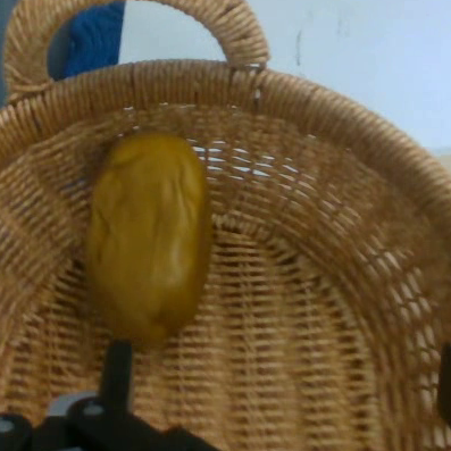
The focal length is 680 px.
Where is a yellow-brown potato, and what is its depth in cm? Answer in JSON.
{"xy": [149, 234], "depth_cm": 27.1}
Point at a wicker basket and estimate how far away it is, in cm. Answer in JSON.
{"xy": [356, 260], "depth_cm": 30.0}
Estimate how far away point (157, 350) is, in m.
0.325
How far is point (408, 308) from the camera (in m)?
0.283
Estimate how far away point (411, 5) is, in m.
0.360
